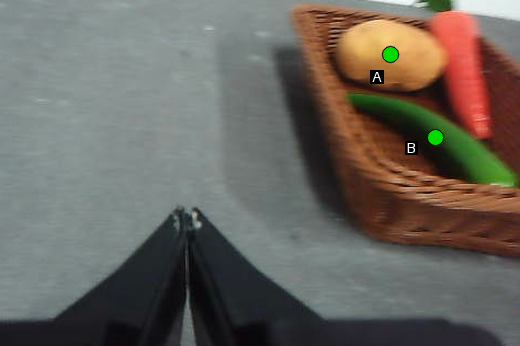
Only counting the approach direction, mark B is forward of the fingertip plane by 22.1 cm.
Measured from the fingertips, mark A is 36.2 cm away.
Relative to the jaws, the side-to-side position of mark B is 17.9 cm to the right.
